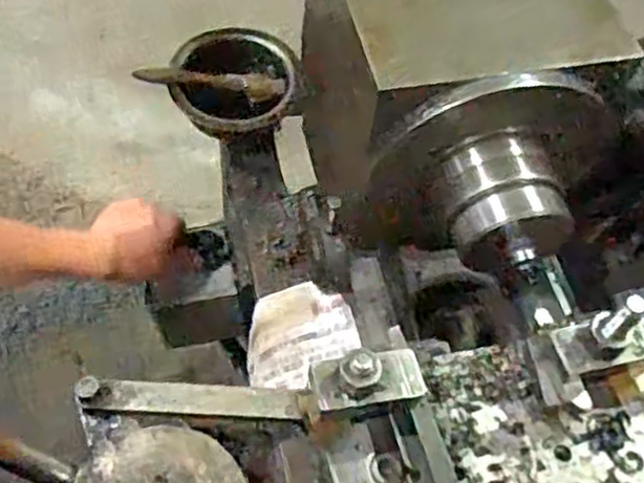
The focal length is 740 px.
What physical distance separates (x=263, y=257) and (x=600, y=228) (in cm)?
30.2

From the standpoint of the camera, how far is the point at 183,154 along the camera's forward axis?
1.715 metres

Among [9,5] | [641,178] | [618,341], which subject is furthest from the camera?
[9,5]

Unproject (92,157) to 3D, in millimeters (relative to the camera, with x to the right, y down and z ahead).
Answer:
(-553, -203, 1715)

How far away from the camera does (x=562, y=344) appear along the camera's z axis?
1.327ft

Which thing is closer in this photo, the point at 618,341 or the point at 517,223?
the point at 618,341

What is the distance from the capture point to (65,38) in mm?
1619

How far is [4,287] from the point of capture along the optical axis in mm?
546

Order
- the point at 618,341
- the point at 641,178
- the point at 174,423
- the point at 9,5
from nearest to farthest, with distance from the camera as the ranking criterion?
the point at 618,341 → the point at 174,423 → the point at 641,178 → the point at 9,5

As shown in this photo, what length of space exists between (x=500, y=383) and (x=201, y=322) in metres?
0.367

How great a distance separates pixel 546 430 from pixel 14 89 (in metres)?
1.561

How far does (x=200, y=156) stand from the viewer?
1715 millimetres

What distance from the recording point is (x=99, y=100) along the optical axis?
66.42 inches

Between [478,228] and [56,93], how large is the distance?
1470 millimetres

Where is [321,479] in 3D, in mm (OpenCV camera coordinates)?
(-2, 134, 430)

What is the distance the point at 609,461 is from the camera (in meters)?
0.410

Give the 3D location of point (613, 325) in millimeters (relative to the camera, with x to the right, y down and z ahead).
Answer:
(139, 40, 383)

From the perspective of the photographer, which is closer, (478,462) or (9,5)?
(478,462)

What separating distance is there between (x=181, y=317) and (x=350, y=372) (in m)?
0.386

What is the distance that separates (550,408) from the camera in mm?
421

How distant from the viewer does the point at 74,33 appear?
161.3 centimetres

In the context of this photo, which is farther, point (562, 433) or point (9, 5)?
point (9, 5)

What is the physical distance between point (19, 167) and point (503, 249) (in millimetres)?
1519
